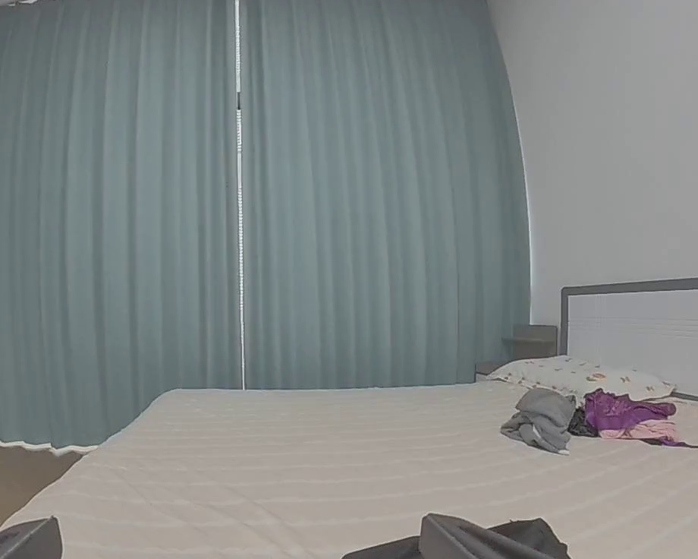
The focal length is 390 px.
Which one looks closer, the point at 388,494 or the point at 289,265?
the point at 388,494

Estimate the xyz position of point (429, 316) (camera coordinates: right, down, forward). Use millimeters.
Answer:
(434, 191, 2166)

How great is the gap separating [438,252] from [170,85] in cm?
172.0

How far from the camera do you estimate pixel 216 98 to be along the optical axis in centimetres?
198.4

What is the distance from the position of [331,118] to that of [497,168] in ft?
3.321

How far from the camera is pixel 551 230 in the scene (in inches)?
86.19

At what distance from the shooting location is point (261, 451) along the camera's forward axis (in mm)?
844

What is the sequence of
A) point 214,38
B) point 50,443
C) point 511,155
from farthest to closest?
point 511,155
point 214,38
point 50,443

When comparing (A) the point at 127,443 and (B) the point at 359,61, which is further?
(B) the point at 359,61

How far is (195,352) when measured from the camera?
6.021ft

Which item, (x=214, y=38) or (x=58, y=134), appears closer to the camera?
(x=58, y=134)

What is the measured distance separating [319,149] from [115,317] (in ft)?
4.550

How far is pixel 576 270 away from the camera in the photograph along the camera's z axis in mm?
1991

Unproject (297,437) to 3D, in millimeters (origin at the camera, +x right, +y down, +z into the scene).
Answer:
(-125, 412, 980)

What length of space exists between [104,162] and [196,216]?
60.7 cm

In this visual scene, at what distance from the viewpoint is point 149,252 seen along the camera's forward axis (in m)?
1.820

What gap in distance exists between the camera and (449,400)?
4.800ft

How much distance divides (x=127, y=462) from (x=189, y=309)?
123.4cm

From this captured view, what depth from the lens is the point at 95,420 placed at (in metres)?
1.662

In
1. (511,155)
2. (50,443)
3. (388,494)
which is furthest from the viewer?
(511,155)

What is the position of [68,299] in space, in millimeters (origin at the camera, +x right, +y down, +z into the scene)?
(-1420, 69, 1683)

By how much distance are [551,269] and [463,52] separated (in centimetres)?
141.7

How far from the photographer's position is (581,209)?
195.9 centimetres
